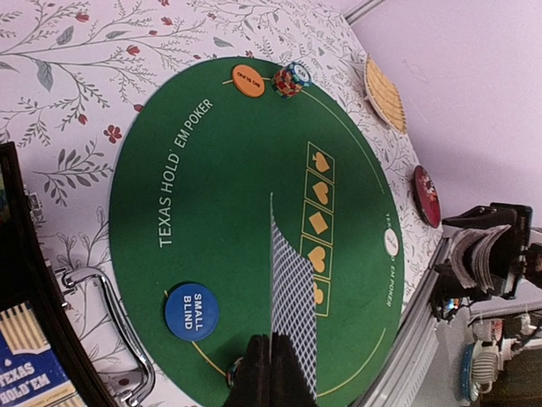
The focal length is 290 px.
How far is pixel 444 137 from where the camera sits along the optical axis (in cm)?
69.0

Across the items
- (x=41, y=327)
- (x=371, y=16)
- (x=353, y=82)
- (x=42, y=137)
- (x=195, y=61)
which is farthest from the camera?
(x=371, y=16)

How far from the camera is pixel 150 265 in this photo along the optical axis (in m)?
0.212

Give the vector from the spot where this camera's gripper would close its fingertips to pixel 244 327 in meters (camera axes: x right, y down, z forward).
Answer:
(-0.023, 0.066, 0.155)

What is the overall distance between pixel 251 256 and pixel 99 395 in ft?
0.605

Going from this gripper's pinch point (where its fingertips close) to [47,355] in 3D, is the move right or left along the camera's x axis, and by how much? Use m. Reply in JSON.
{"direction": "left", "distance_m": 0.137}

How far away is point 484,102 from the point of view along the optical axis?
0.579 meters

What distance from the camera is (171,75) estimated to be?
27.7 centimetres

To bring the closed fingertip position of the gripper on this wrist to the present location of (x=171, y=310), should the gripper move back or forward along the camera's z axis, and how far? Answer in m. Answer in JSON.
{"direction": "forward", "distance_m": 0.115}

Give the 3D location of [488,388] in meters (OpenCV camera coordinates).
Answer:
(0.643, 0.553, 0.547)

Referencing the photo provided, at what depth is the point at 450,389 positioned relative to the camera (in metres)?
0.529

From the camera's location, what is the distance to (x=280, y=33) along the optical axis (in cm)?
44.3

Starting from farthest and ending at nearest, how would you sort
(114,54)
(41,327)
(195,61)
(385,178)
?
(385,178), (195,61), (114,54), (41,327)

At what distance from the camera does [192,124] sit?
276 millimetres

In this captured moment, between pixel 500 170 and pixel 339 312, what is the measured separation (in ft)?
2.079

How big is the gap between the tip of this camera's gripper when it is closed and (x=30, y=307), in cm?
14.9

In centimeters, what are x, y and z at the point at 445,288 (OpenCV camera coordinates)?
(42.0, 21.1, 57.8)

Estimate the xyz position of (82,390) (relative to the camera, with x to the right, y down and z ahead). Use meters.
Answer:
(-0.118, 0.120, 0.129)

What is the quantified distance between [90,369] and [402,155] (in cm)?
68.9

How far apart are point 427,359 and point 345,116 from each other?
50.9cm

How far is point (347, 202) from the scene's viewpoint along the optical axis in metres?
0.410

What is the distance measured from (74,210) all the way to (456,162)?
843 mm

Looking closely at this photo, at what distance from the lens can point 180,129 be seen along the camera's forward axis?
266 millimetres

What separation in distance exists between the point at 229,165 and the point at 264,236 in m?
0.081

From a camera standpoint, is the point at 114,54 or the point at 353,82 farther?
the point at 353,82

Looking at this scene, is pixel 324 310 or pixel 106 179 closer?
pixel 106 179

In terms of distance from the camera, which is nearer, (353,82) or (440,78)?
(353,82)
